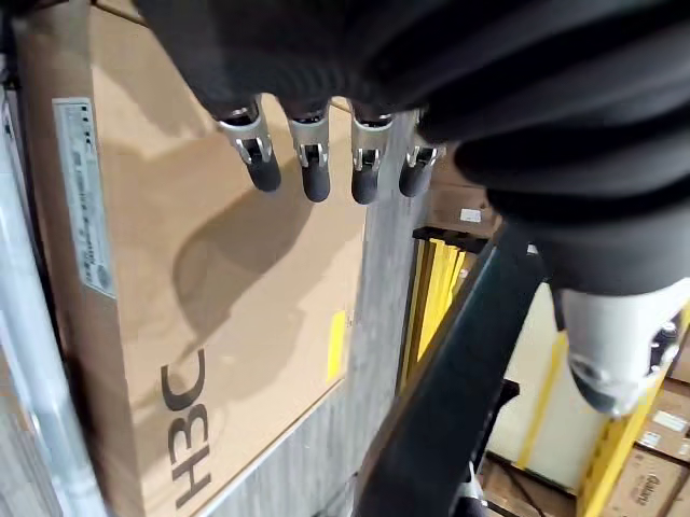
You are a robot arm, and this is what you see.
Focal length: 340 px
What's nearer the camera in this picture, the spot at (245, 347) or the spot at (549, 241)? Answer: spot at (549, 241)
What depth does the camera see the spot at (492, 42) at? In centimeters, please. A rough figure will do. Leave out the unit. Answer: 5
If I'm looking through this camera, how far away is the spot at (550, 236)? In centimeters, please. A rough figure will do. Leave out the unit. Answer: 6
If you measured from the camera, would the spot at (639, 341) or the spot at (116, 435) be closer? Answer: spot at (639, 341)
